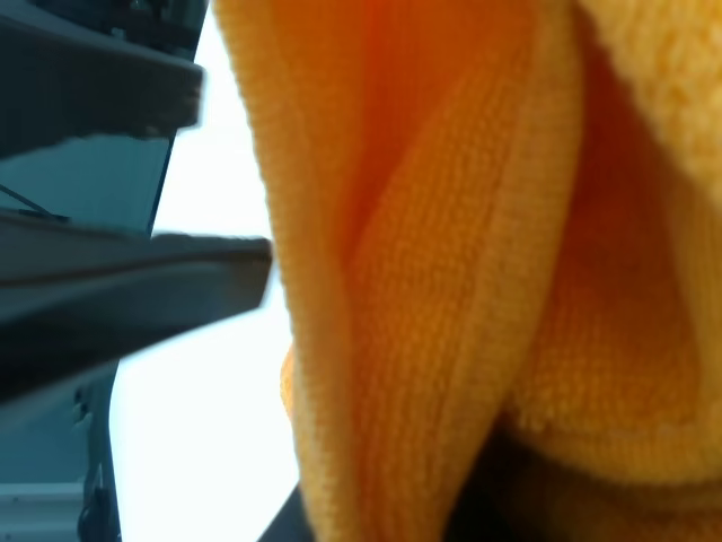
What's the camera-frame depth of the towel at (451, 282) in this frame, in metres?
In this image, the depth of the towel at (451, 282) is roughly 0.082 metres.
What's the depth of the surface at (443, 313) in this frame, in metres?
In this image, the depth of the surface at (443, 313) is roughly 0.082 metres.
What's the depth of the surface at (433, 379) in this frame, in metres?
In this image, the depth of the surface at (433, 379) is roughly 0.081 metres.
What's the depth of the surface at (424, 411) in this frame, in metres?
In this image, the depth of the surface at (424, 411) is roughly 0.081 metres.
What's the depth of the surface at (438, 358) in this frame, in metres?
In this image, the depth of the surface at (438, 358) is roughly 0.081 metres.
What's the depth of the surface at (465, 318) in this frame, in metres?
In this image, the depth of the surface at (465, 318) is roughly 0.082 metres.
